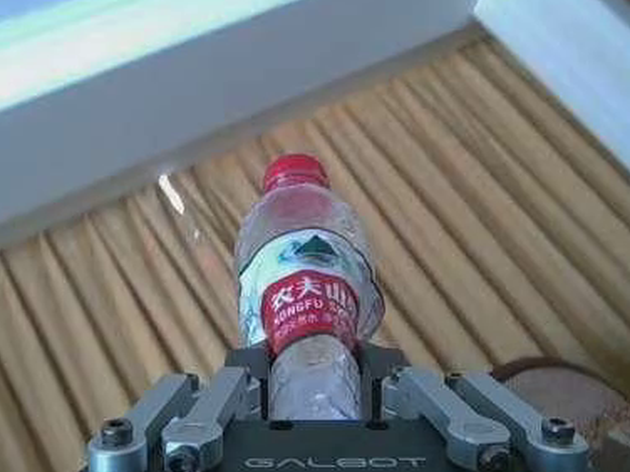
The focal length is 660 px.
Tell me the distance between the camera and the surface at [176, 302]. (Unit: metres)
Answer: 2.32 m
What is the true 3D distance from the surface at [176, 302] to the surface at [612, 407]? (Unit: metres)
Answer: 1.39 m
Which of the surface at [109, 131] and the surface at [587, 144] is the camera farther from?
Answer: The surface at [587, 144]
Pick the nearer of the surface at [186, 253] and the surface at [309, 7].
Answer: The surface at [309, 7]
farther from camera: the surface at [612, 407] or the surface at [446, 71]?
Answer: The surface at [446, 71]
Please estimate how far the surface at [109, 131] lies from the surface at [446, 71]. (Unit: metres)
Answer: 1.72 m
what is distance between the surface at [587, 144] and the surface at [309, 7]
(Unit: metres)
Answer: 1.52 m
